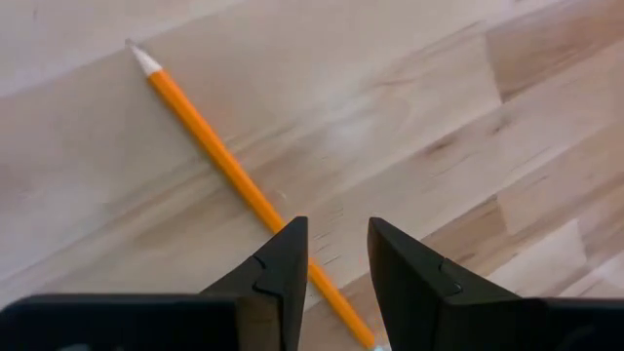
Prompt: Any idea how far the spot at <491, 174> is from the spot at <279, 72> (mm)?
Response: Just about 125 mm.

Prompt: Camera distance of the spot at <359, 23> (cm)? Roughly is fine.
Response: That's 14 cm.

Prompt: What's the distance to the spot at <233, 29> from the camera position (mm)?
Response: Approximately 124 mm.

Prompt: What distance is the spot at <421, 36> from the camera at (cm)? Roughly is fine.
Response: The camera is 15 cm from the spot at <421, 36>.

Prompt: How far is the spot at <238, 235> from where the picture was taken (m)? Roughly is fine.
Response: 0.14 m from the camera.

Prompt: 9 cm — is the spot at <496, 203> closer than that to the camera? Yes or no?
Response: No

